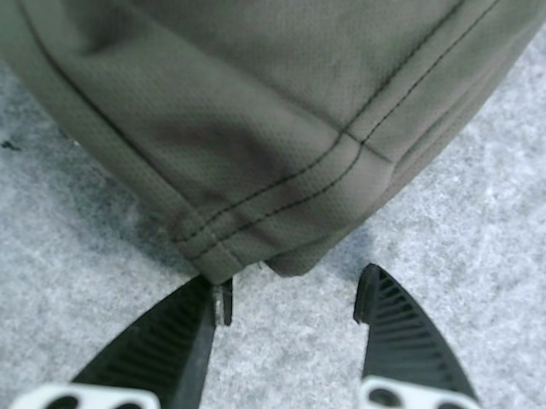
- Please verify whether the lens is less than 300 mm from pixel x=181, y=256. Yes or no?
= Yes.
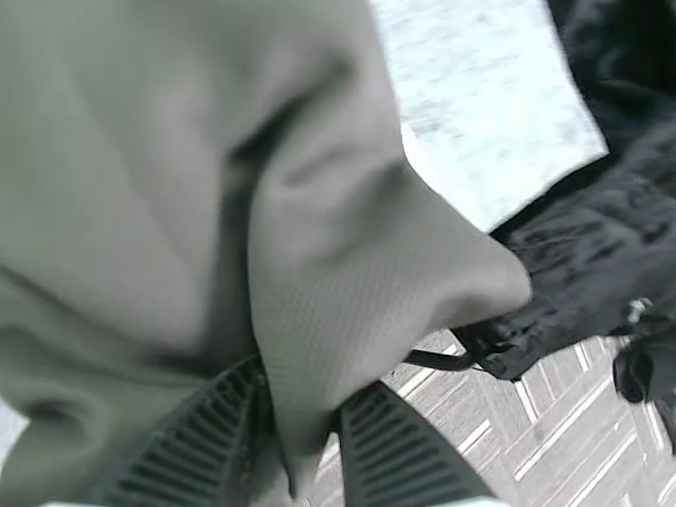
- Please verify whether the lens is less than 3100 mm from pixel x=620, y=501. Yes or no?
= Yes.
